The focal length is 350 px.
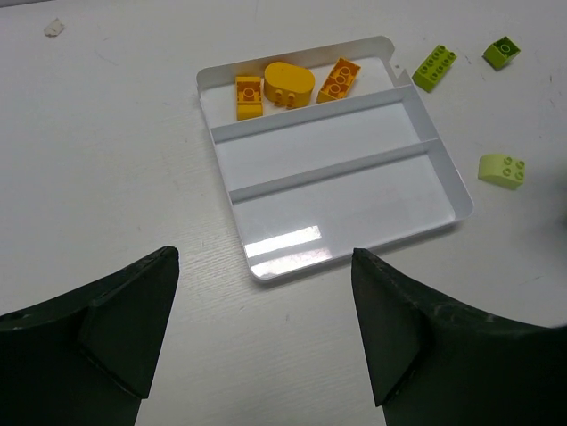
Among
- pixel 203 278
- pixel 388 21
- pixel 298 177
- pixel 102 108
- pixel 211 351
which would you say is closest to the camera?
pixel 211 351

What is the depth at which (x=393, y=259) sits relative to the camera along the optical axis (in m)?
0.40

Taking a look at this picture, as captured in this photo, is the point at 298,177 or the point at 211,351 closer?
the point at 211,351

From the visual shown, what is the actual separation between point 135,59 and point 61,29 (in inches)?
4.40

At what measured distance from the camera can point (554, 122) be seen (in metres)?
0.49

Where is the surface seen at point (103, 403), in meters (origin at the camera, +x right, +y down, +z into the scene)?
(-0.045, 0.048, 0.086)

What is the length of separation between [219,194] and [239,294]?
117 mm

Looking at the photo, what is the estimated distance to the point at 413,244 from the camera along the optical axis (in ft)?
1.35

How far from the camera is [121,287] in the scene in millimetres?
96

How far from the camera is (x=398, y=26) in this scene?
0.52 metres

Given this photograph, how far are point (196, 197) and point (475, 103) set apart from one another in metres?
0.40

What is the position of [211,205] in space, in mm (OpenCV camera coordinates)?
(-83, -8, 402)

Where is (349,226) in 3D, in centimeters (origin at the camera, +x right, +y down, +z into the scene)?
(7.7, 1.6, 40.9)

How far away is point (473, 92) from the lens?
0.50 meters

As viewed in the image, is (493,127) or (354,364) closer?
(354,364)

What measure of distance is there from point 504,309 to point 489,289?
0.084ft

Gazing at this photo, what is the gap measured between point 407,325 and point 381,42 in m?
0.47

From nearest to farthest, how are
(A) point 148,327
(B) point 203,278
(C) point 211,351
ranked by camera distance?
(A) point 148,327
(C) point 211,351
(B) point 203,278

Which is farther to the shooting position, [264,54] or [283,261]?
[264,54]

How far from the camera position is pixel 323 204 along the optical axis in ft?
1.36

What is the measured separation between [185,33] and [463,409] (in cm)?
52.7

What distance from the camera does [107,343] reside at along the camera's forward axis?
0.09 m

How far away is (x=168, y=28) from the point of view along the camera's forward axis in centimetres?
47.7
